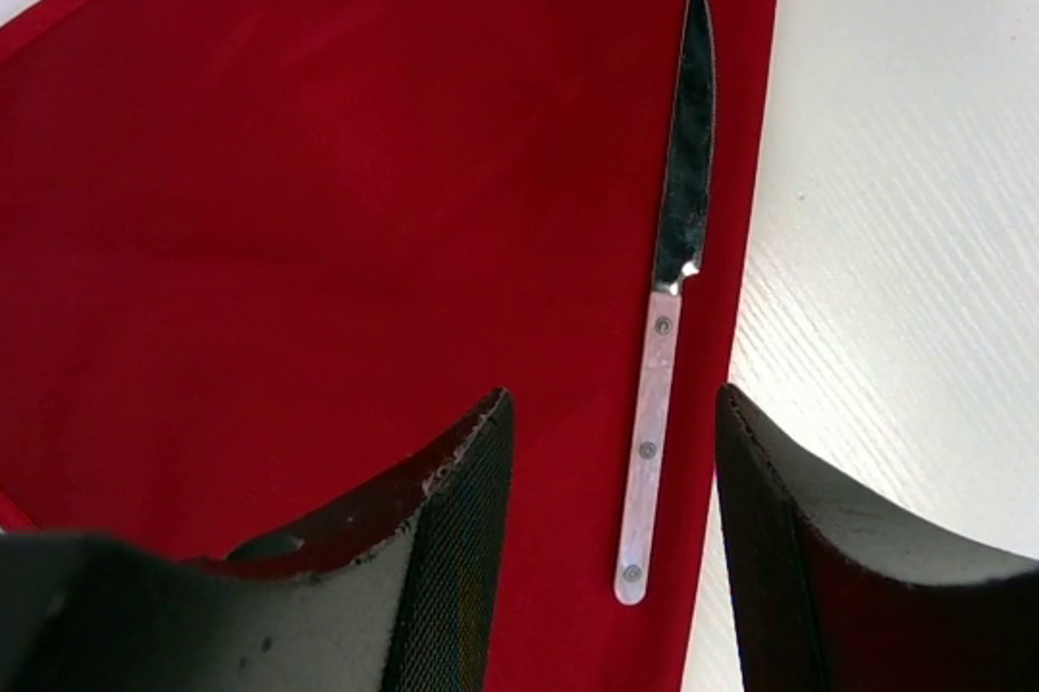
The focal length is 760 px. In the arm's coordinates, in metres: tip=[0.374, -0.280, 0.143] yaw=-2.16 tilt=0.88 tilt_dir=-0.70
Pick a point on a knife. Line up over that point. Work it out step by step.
Knife: pixel (689, 160)
Spot straight below the gripper: (568, 349)
Offset right in the image ≈ 0.045 m
Offset up in the image ≈ 0.069 m
Image right, in the arm's axes = (cos(yaw), sin(yaw)) = (cos(-2.16), sin(-2.16)) = (-0.556, -0.831)
Image up, in the arm's axes = (-sin(yaw), cos(yaw)) = (0.831, -0.556)
Move = offset right * image right + offset up * image up = 0.045 * (-0.556, -0.831) + 0.069 * (0.831, -0.556) = (0.032, -0.076) m
New position = tip + move = (0.374, -0.280) + (0.032, -0.076) = (0.406, -0.356) m
Distance to move = sqrt(0.032^2 + (-0.076)^2) = 0.082 m
Lined up to begin with (within 0.02 m)? 0.082 >= 0.02, so no
